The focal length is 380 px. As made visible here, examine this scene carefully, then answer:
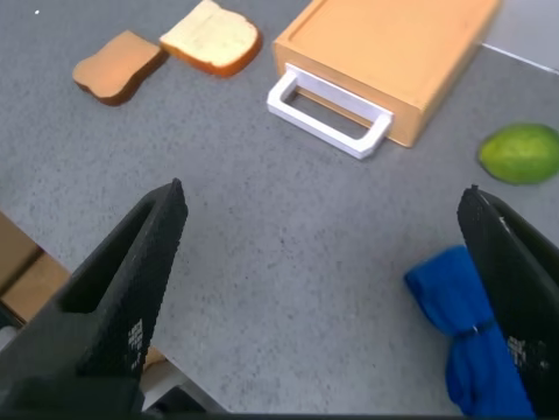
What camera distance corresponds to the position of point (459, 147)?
45.0cm

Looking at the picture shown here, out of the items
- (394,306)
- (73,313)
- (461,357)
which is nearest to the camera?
(73,313)

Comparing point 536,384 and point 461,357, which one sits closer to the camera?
point 536,384

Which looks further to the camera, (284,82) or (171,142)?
(171,142)

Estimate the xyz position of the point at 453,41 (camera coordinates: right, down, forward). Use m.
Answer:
(0.199, -0.193, 0.425)

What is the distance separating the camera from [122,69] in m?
0.55

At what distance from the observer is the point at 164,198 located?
11.0cm

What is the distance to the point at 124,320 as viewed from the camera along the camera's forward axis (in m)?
0.08

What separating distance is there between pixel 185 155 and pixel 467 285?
14.24 inches

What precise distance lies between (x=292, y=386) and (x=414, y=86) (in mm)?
336

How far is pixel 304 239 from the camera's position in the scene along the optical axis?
1.406 feet

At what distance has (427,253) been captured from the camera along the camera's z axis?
0.40 meters

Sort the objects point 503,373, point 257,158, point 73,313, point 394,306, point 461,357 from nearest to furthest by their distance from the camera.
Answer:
point 73,313
point 503,373
point 461,357
point 394,306
point 257,158

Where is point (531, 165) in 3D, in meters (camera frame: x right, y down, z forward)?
(0.261, -0.046, 0.380)

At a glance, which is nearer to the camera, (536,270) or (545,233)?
(536,270)

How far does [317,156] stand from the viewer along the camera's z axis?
0.47 meters

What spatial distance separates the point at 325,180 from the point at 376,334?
184 mm

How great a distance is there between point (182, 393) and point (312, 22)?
1.467 feet

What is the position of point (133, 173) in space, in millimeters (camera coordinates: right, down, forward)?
(-189, -47, 496)

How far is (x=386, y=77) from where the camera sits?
0.41 m

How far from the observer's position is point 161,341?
40.3 centimetres

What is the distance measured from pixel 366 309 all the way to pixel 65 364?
0.35m

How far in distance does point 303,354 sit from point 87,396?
0.34 meters
